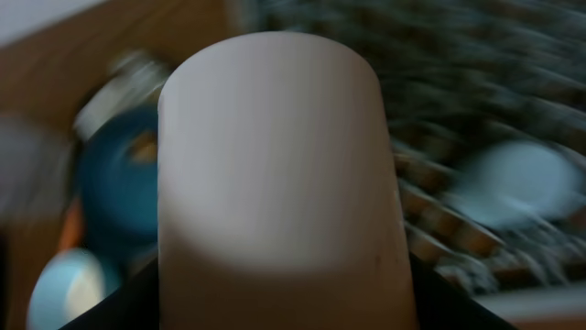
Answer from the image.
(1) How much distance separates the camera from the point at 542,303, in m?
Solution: about 0.273 m
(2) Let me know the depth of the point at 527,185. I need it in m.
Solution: about 0.302 m
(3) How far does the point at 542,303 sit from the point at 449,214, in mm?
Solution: about 107 mm
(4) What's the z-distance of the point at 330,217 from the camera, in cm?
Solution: about 6.0 cm
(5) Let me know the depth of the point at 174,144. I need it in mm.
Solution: about 70 mm
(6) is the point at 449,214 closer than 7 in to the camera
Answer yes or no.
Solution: no
